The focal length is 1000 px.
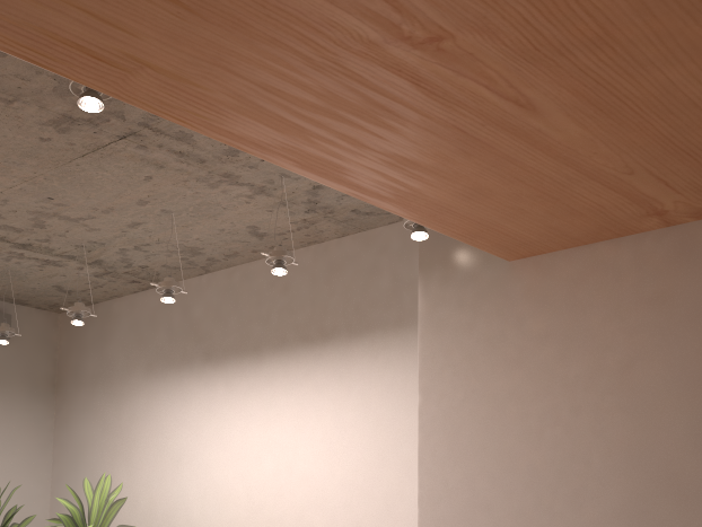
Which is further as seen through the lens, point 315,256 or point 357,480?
point 315,256

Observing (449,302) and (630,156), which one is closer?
(630,156)

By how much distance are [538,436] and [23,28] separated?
2.26m

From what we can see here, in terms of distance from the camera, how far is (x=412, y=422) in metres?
5.01

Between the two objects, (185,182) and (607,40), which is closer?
(607,40)

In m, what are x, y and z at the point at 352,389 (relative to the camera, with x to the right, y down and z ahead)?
(0.01, 0.68, 5.34)

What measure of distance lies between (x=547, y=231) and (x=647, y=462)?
888mm

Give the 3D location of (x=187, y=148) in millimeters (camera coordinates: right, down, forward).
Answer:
(-710, -492, 4516)

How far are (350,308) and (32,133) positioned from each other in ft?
6.21

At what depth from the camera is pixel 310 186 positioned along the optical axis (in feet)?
16.1

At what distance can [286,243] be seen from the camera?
18.9ft

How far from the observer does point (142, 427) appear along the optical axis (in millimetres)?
6529

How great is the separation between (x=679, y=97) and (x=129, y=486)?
16.1ft

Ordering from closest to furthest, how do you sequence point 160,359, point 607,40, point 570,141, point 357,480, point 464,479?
point 607,40, point 570,141, point 464,479, point 357,480, point 160,359

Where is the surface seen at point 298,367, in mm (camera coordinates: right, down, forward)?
(-299, 588, 5657)

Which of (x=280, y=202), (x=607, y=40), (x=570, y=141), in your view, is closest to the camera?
(x=607, y=40)

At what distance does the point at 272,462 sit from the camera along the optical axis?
563cm

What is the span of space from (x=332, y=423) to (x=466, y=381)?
5.20 feet

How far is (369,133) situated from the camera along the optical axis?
2839 mm

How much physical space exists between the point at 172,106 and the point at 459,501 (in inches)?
77.4

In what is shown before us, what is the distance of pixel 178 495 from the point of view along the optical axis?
6131mm

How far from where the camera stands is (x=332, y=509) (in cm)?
524

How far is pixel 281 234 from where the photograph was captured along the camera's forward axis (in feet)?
18.4
